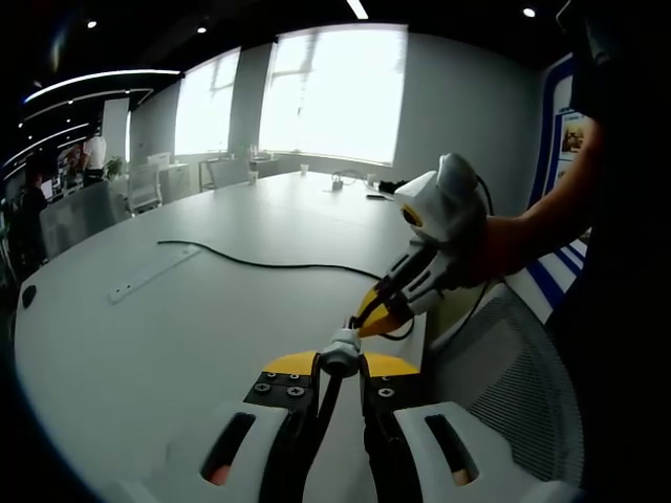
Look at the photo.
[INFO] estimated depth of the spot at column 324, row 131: 2.445 metres
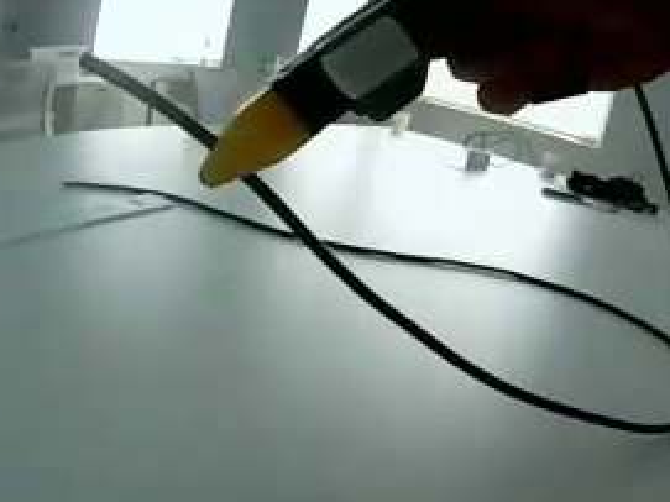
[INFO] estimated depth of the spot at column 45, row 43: 5.035 metres
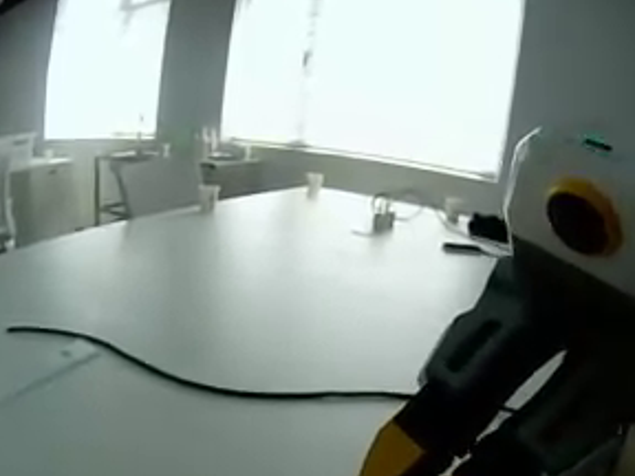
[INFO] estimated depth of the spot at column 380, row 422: 0.474 metres
